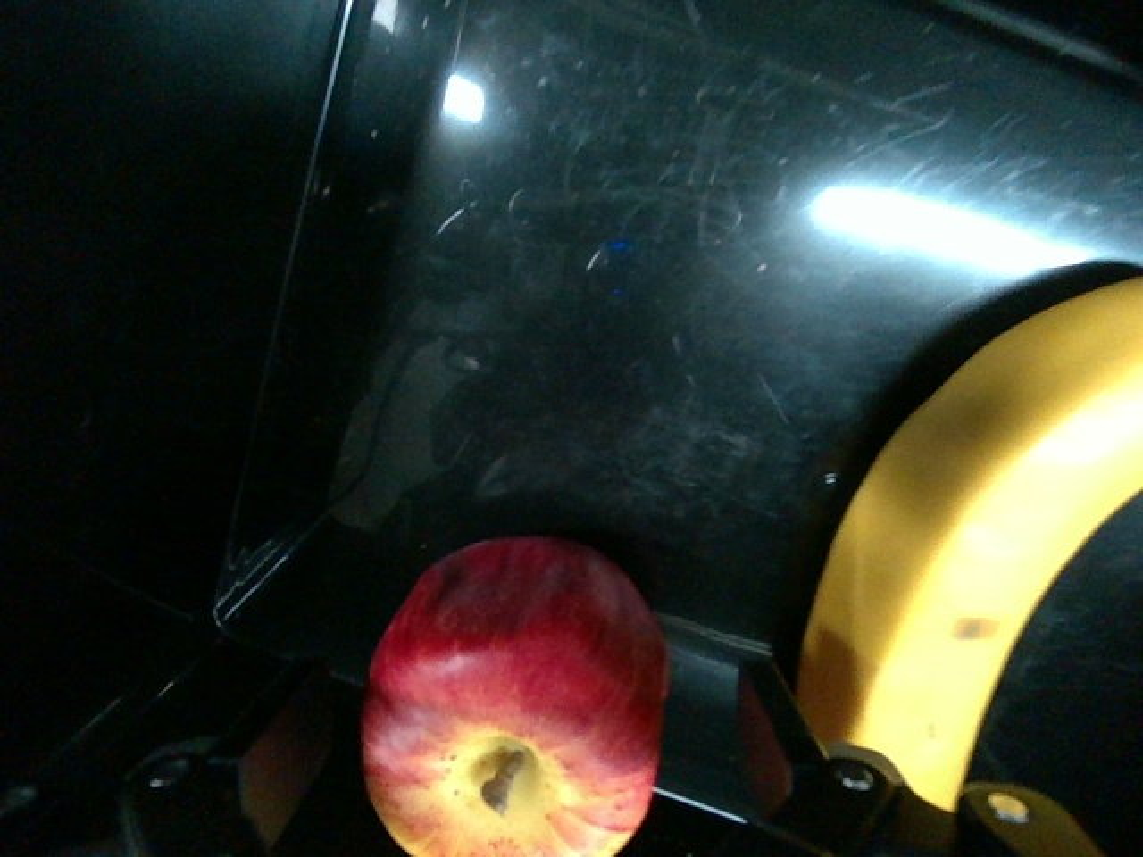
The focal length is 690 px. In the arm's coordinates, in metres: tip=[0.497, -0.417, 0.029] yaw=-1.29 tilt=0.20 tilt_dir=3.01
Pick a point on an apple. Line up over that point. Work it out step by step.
Apple: at (518, 691)
Where the gripper would land: (533, 697)
Error right in the image ≈ 0.002 m
Error up in the image ≈ 0.022 m
Image right, in the arm's axes = (cos(yaw), sin(yaw)) = (cos(-1.29), sin(-1.29)) = (0.277, -0.961)
Image up, in the arm's axes = (-sin(yaw), cos(yaw)) = (0.961, 0.277)
Move = error right * image right + error up * image up = 0.002 * (0.277, -0.961) + 0.022 * (0.961, 0.277) = (0.022, 0.004) m
New position = tip + move = (0.497, -0.417) + (0.022, 0.004) = (0.519, -0.413) m
Distance to move = sqrt(0.022^2 + 0.004^2) = 0.022 m
Lined up already (within 0.02 m)? 0.022 >= 0.02, so no
